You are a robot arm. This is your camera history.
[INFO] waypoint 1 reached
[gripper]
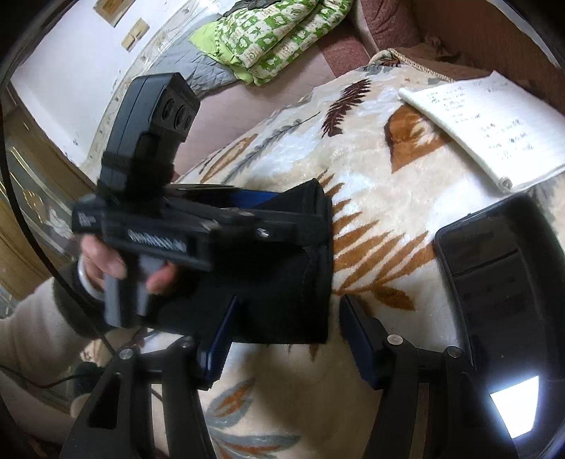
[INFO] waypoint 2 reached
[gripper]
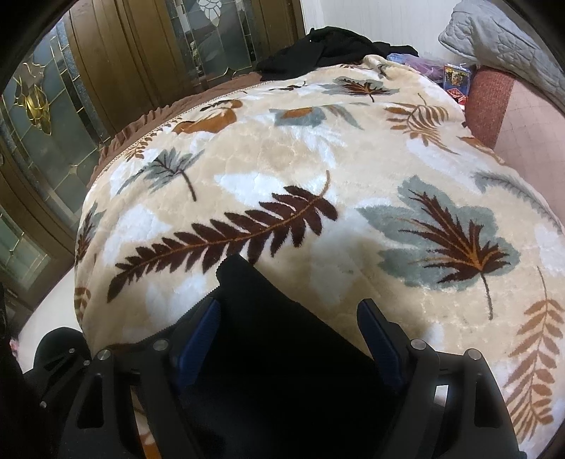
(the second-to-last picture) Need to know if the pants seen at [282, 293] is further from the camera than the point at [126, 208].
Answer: yep
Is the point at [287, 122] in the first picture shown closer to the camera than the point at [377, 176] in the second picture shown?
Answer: nope
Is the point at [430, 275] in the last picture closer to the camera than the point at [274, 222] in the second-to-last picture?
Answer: nope
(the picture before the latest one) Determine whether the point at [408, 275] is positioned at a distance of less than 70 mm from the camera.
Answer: nope
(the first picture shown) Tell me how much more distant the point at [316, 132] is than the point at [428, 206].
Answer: 131 mm
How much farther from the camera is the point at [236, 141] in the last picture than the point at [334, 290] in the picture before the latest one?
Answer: 71 mm
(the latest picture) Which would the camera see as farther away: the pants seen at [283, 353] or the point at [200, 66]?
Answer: the point at [200, 66]
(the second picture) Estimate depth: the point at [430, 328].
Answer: 114 mm
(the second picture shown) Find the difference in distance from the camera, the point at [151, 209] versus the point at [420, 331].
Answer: 59 mm
